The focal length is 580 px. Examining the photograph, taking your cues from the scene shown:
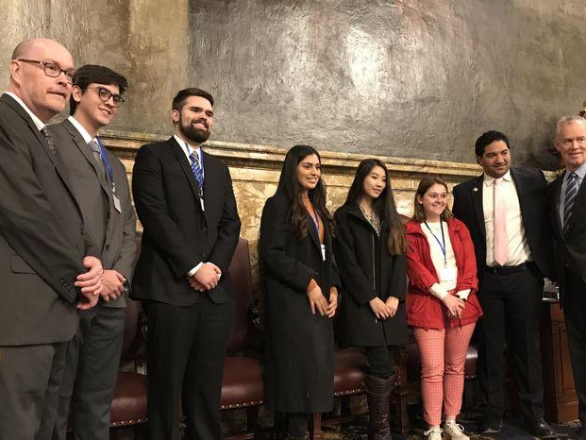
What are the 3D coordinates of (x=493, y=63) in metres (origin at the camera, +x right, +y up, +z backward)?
(2.01, 1.56, -5.85)

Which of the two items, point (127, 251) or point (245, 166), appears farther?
point (245, 166)

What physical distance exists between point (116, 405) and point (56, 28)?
8.09 feet

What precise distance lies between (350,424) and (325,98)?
261 centimetres

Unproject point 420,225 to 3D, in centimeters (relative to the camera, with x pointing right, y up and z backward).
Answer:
(84, -4, -380)

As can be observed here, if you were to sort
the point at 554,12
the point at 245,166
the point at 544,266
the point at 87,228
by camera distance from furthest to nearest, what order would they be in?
the point at 554,12
the point at 245,166
the point at 544,266
the point at 87,228

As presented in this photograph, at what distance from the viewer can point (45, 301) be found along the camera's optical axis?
6.64 feet

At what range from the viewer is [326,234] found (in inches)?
134

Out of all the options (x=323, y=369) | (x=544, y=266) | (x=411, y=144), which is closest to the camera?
(x=323, y=369)

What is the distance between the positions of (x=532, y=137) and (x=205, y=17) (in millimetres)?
3589

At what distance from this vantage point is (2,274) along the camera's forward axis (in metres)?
1.97

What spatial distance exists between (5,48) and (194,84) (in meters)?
1.23

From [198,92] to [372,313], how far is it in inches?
62.2

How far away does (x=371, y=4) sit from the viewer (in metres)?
5.17

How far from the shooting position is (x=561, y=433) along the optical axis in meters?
3.73

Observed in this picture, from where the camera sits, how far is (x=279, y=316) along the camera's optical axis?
10.4ft

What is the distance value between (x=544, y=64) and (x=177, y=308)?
5.13m

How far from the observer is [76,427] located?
2497 mm

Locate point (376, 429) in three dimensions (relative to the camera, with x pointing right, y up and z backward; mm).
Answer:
(493, -1242, -3398)

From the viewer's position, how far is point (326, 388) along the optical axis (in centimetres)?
312

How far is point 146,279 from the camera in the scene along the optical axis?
2.82 m

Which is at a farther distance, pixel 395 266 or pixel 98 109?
pixel 395 266
